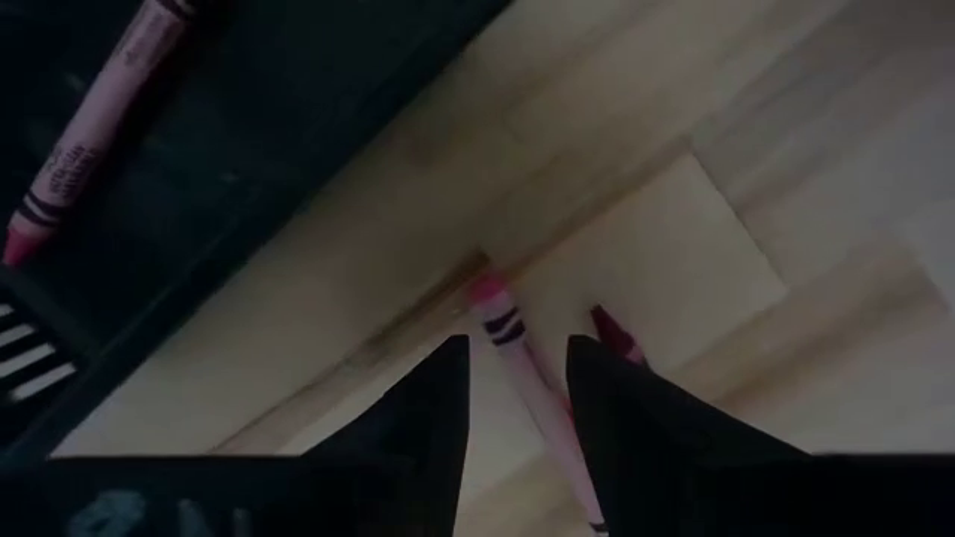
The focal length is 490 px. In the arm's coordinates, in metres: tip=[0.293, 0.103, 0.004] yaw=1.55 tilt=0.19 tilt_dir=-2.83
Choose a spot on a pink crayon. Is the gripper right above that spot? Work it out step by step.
Pink crayon: at (515, 366)
Spot straight below the gripper: (524, 343)
Error right in the image ≈ -0.002 m
Error up in the image ≈ -0.006 m
Image right, in the arm's axes = (cos(yaw), sin(yaw)) = (cos(1.55), sin(1.55)) = (0.021, 1.000)
Image up, in the arm's axes = (-sin(yaw), cos(yaw)) = (-1.000, 0.021)
Move = error right × image right + error up × image up = -0.002 × (0.021, 1.000) + (-0.006) × (-1.000, 0.021) = (0.006, -0.002) m
New position = tip + move = (0.293, 0.103) + (0.006, -0.002) = (0.299, 0.101) m
Length of the move = √(0.006² + (-0.002)²) = 0.006 m
Lined up (within 0.02 m)? 0.006 < 0.02, so yes
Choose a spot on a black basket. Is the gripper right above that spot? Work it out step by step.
Black basket: at (226, 179)
Spot straight below the gripper: (524, 343)
Error right in the image ≈ -0.072 m
Error up in the image ≈ 0.040 m
Image right, in the arm's axes = (cos(yaw), sin(yaw)) = (cos(1.55), sin(1.55)) = (0.021, 1.000)
Image up, in the arm's axes = (-sin(yaw), cos(yaw)) = (-1.000, 0.021)
Move = error right × image right + error up × image up = -0.072 × (0.021, 1.000) + 0.040 × (-1.000, 0.021) = (-0.042, -0.071) m
New position = tip + move = (0.293, 0.103) + (-0.042, -0.071) = (0.251, 0.032) m
Length of the move = √((-0.042)² + (-0.071)²) = 0.082 m
Lined up (within 0.02 m)? 0.082 ≥ 0.02, so no
